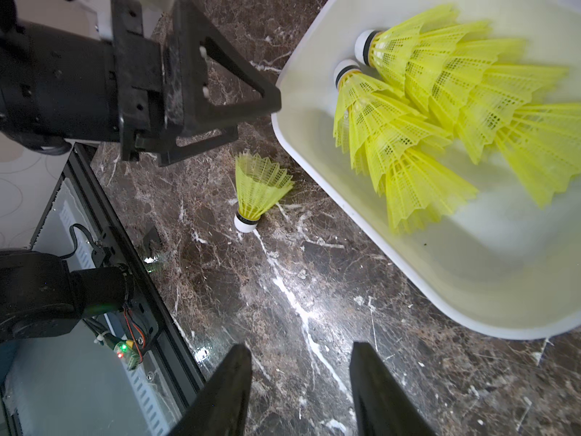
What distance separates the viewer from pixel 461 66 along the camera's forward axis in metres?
0.154

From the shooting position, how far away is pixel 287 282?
0.269 m

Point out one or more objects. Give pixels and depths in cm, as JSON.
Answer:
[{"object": "box wall", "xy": [330, 181], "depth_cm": 19.1}, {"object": "loose shuttlecock", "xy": [259, 189], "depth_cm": 27.0}]

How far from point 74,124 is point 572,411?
0.364 metres

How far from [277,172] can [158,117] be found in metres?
0.145

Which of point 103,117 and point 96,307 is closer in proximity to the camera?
point 103,117

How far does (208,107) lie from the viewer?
0.144 metres

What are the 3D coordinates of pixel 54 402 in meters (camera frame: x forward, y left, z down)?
(0.485, 0.448, 0.327)

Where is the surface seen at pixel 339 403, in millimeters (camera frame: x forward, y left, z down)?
(235, -48, 168)

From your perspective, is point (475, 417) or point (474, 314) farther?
point (475, 417)

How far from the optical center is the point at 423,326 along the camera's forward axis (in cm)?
20.5

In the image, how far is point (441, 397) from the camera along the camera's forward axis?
196mm

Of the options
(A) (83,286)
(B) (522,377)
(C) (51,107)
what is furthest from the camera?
(A) (83,286)

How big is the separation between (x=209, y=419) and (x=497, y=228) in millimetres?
221

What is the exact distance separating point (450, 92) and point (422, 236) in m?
0.105

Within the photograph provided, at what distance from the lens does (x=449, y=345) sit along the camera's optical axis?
0.195 m

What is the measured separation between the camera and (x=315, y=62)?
217mm

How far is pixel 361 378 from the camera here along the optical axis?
0.084m
